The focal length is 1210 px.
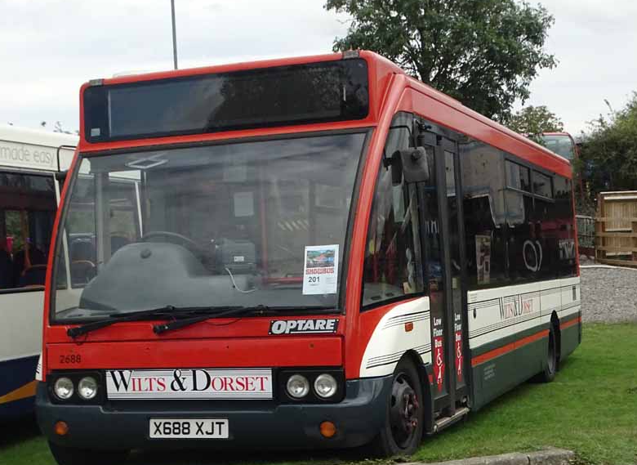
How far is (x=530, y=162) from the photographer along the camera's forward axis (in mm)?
13852

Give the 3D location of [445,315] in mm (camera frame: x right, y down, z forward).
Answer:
(991, 650, 9448)

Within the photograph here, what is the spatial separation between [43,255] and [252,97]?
393cm

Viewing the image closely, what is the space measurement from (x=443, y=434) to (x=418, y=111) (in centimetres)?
265

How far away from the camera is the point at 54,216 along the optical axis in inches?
464

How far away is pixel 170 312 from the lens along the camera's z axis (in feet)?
25.6

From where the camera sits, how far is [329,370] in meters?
7.58

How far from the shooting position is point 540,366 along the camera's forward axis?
13.6 m

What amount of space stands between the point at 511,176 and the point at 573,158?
3639 cm

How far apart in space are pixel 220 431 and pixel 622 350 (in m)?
10.3

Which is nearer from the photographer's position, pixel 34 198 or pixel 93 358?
pixel 93 358

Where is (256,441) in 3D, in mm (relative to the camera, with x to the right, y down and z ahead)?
(-398, 1333, 7721)

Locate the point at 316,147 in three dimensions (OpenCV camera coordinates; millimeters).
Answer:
(-14, -566, 8080)

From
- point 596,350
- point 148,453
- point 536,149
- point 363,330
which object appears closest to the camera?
point 363,330

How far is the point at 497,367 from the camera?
11116 millimetres

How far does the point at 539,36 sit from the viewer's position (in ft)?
122

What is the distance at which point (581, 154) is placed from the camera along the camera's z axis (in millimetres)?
52244

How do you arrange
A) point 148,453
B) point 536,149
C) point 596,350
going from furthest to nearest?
point 596,350, point 536,149, point 148,453

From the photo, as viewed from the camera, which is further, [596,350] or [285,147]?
[596,350]

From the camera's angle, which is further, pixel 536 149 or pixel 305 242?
pixel 536 149

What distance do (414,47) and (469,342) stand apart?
27294 mm

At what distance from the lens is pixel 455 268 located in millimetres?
9776

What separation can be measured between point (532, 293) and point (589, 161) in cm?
3986
